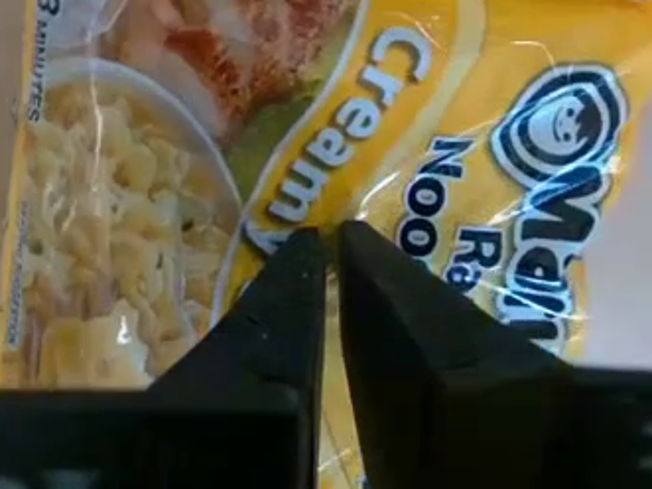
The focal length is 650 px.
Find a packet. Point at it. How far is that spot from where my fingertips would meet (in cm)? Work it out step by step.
Where the fingertips would meet: at (321, 268), depth ≈ 10.9 cm
Packet: at (383, 77), depth ≈ 10.2 cm
Ahead = object depth - fingertip depth = 10.2 - 10.9 = -0.7 cm
Right of the fingertips ≈ 0.9 cm
Down from the fingertips ≈ -3.1 cm
Total distance = √(ahead² + right² + down²) = √((-0.7)² + 0.9² + (-3.1)²) = 3.3 cm
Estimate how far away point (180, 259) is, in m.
0.102
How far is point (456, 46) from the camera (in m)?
0.102
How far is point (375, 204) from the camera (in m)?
0.105
